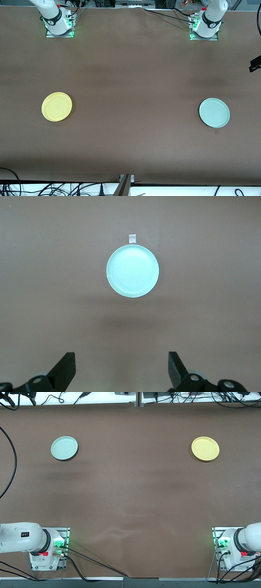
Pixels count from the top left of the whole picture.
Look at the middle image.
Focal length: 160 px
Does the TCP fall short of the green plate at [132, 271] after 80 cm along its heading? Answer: No.
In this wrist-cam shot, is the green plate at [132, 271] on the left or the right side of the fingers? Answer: right
